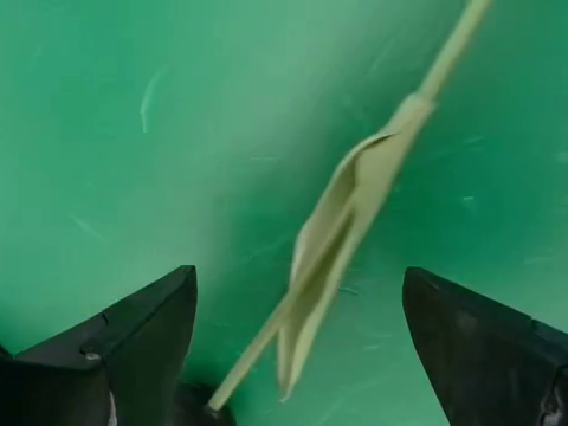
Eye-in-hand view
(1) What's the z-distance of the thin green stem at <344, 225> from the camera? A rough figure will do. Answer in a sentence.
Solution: The distance between the camera and the thin green stem at <344, 225> comes out to 0.12 m.
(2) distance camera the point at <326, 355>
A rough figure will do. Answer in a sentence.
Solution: From the lens, the point at <326, 355> is about 0.13 m away.
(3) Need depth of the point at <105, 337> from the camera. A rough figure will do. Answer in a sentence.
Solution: The distance between the camera and the point at <105, 337> comes out to 0.06 m.
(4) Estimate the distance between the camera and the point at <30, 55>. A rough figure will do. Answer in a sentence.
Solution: The distance between the lens and the point at <30, 55> is 0.12 m.
